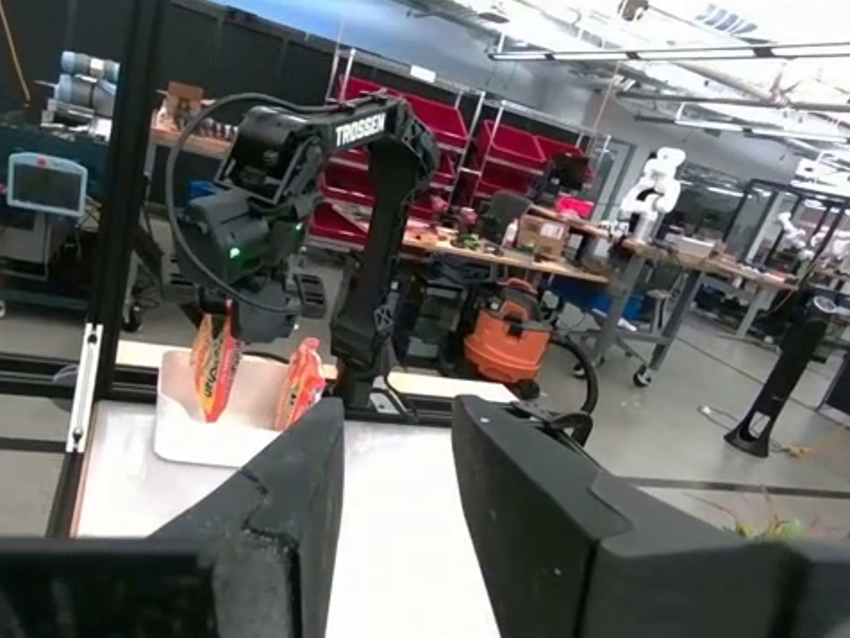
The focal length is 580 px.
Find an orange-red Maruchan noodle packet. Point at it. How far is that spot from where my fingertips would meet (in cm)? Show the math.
Where the fingertips would meet: pixel (396, 419), depth ~ 10.9 cm
Orange-red Maruchan noodle packet: pixel (216, 351), depth ~ 63.7 cm
Ahead = object depth - fingertip depth = 63.7 - 10.9 = 52.8 cm
Right of the fingertips ~ -14.7 cm
Down from the fingertips ~ 1.5 cm
Distance = sqrt(ahead**2 + right**2 + down**2) = sqrt(52.8**2 + (-14.7)**2 + 1.5**2) = 54.8 cm
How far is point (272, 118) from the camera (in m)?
0.51
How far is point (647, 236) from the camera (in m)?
3.52
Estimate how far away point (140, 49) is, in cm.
59.2
